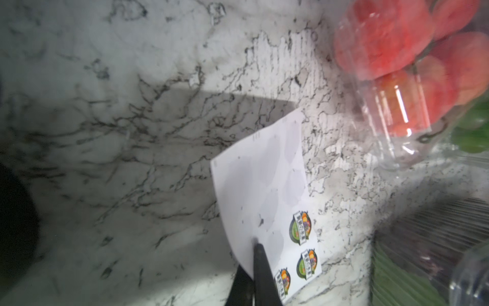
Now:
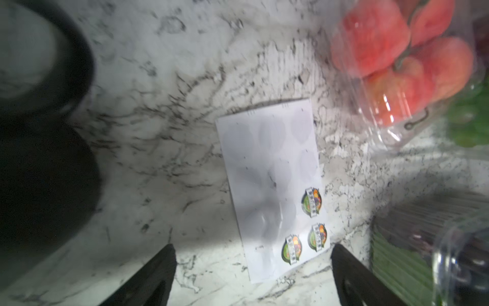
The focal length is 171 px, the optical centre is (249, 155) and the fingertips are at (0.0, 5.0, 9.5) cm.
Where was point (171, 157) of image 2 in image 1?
[137, 183]
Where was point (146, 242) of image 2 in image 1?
[109, 288]
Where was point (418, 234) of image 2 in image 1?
[426, 256]
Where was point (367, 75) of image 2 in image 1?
[380, 78]
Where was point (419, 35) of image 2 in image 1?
[440, 28]
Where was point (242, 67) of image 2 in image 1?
[225, 66]
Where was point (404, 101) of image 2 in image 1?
[424, 111]
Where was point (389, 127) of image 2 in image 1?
[405, 141]
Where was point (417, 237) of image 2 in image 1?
[425, 259]
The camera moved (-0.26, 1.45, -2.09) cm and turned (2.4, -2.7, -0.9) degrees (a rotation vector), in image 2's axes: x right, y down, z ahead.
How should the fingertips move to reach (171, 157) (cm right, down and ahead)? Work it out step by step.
Same point in image 1: (137, 183)
Lens distortion: small
Corrected for the turn = (137, 183) rotated by (-2.4, 2.7, 0.9) degrees = (147, 188)
Shift in y = 188 - 157 = 31 px
Pixels from centre = 188 - 155 = 33 px
Depth = (focal length * move down - pixels from centre * move ahead) / shift = (171 * 1.45 - 33 * (-2.09)) / 31 = (247.95 - (-68.97)) / 31 = 316.92 / 31 = 10.2 cm
Right of the camera = (x - centre x) * depth / focal length = (171 - 249) * 10.2 / 171 = -4.7 cm
Down from the camera = (y - centre y) * depth / focal length = (157 - 155) * 10.2 / 171 = 0.1 cm
From the fingertips = (right, down, depth) - fingertips = (-4.7, 0.1, 10.2) - (0.0, 5.0, 9.5) = (-4.7, -4.9, 0.7) cm
Between the fingers? no
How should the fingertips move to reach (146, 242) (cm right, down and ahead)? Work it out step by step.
Same point in image 1: (109, 288)
Lens distortion: small
Corrected for the turn = (109, 288) rotated by (-2.4, 2.7, 0.9) degrees = (116, 292)
Shift in y = 292 - 242 = 50 px
Pixels from centre = 292 - 155 = 137 px
Depth = (focal length * move down - pixels from centre * move ahead) / shift = (171 * 1.45 - 137 * (-2.09)) / 50 = (247.95 - (-286.33)) / 50 = 534.28 / 50 = 10.7 cm
Right of the camera: about -6.5 cm
Down from the camera: about 5.1 cm
From the fingertips = (right, down, depth) - fingertips = (-6.5, 5.1, 10.7) - (0.0, 5.0, 9.5) = (-6.5, 0.1, 1.2) cm
Between the fingers? no
